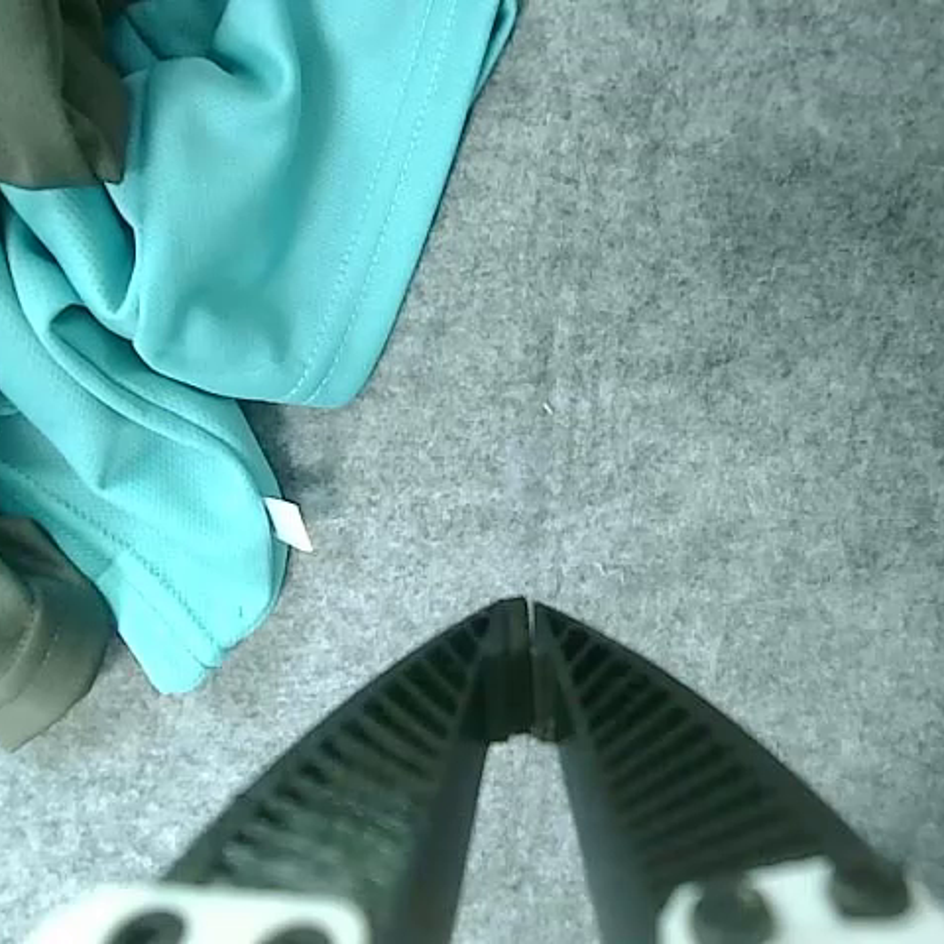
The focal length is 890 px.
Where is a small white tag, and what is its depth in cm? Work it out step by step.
Pixel: (286, 524)
Edge pixels: (280, 501), (297, 549)
Size in pixels = sqrt((297 - 280)^2 + (549 - 501)^2) = 51 px
Actual size ≈ 1.4 cm
Distance from the camera = focal length * actual size / size in pixels = 890 * 1.4 / 51 = 24.4 cm
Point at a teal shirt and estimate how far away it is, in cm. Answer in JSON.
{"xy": [189, 254], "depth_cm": 18.7}
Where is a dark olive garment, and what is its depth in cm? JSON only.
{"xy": [12, 77], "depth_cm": 15.5}
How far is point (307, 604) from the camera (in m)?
0.241
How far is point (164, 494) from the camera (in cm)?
22.0
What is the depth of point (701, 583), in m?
0.233
